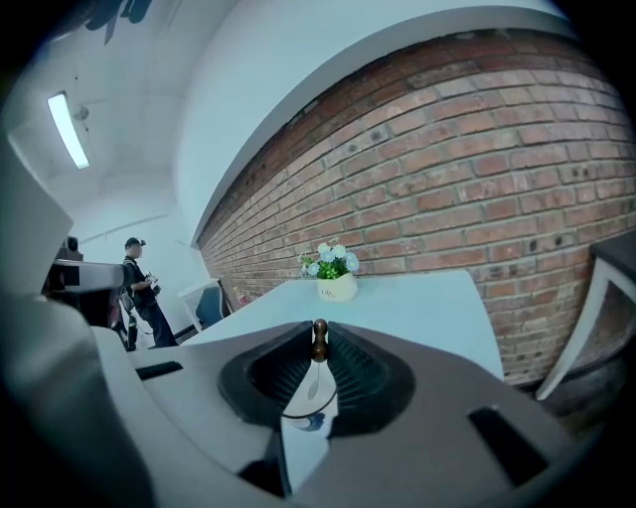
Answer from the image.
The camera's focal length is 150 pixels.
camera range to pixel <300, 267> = 74.1 cm
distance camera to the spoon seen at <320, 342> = 9.9 cm
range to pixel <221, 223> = 123.8 cm
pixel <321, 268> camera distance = 41.0 cm
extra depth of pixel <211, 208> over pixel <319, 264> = 67.1 cm
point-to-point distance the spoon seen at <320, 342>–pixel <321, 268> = 31.2 cm
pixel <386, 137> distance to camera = 35.0 cm
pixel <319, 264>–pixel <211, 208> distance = 120.2 cm
